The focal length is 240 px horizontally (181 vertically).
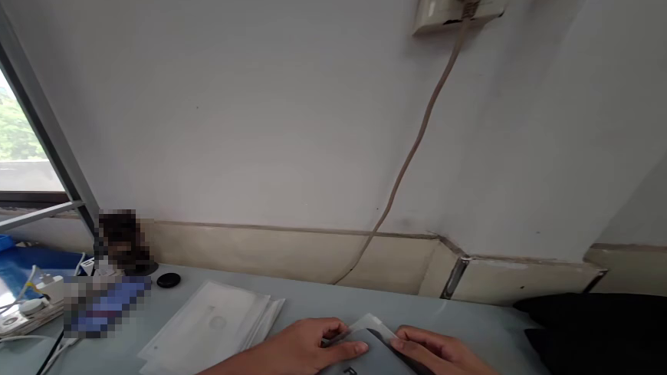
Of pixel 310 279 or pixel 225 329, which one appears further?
pixel 310 279

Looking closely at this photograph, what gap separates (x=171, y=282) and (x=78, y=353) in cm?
19.5

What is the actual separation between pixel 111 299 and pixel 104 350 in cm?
10.5

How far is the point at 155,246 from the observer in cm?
54.7

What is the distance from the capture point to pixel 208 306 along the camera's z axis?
36.3 centimetres

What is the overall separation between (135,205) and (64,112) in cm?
29.0

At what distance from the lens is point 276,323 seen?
14.32 inches

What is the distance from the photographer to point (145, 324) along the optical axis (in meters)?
0.34

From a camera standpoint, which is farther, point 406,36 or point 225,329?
point 406,36

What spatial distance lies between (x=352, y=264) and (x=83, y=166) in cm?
68.7

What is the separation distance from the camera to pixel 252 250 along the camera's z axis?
54.3 cm

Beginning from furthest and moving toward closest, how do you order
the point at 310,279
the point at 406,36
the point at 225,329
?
the point at 310,279 > the point at 406,36 > the point at 225,329

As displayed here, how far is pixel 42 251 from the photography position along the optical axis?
1.828ft

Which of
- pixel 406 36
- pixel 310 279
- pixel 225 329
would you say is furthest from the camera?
pixel 310 279

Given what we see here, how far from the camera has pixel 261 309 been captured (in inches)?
15.00

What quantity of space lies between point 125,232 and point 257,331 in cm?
40.2

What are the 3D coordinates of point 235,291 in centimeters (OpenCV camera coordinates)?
(-18.3, 26.8, 41.5)

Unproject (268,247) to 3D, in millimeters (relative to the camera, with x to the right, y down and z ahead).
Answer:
(-149, 186, 544)

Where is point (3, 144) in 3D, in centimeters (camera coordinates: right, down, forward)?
(-722.5, -141.6, 379.3)

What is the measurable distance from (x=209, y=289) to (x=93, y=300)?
0.655 ft

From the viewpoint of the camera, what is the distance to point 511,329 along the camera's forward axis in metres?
0.44

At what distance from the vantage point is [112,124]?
0.44 metres
